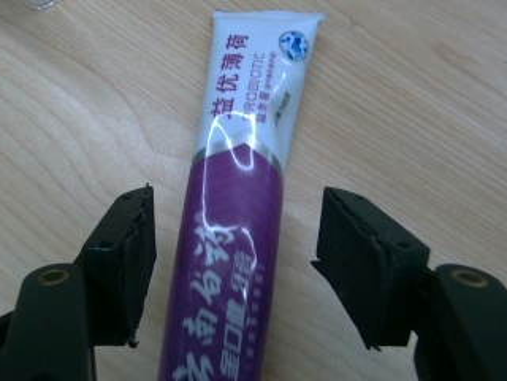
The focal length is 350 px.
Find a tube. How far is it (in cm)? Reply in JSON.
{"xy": [263, 40], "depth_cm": 13.1}
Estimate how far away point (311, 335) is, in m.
0.124
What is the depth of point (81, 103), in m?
0.146
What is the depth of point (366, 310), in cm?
7.5
